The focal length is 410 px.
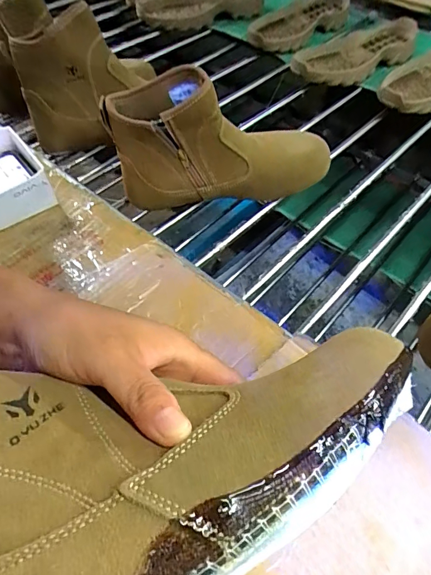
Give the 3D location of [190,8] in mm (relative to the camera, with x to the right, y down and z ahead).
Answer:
(-52, -582, 853)

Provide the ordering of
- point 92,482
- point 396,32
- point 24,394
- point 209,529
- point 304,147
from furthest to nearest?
point 396,32 > point 304,147 > point 24,394 > point 92,482 > point 209,529

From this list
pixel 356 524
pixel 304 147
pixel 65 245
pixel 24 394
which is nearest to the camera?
pixel 24 394

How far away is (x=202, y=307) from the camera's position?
38.1 cm

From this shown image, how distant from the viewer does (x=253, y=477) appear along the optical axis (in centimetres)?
15.2

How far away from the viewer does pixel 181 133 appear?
44.0 centimetres

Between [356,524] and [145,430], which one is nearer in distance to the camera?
[145,430]

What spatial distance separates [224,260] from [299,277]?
30.3 cm

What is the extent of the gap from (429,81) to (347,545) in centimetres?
73.3

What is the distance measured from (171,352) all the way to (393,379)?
4.42 inches

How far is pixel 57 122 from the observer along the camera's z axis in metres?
0.543

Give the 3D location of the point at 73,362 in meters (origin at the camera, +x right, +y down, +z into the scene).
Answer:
(-0.067, 0.035, 0.192)

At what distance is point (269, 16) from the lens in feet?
2.577

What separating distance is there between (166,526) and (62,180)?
449 mm

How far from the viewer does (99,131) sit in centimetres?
54.1

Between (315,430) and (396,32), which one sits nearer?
(315,430)

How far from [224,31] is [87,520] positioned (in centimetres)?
86.3

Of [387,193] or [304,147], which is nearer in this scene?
[304,147]

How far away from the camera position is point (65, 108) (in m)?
0.535

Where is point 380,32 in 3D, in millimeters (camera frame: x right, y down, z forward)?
(308, -477, 766)

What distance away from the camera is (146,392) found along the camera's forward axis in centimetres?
18.2

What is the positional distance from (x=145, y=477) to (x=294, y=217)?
872 mm

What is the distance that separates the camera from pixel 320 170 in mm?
510
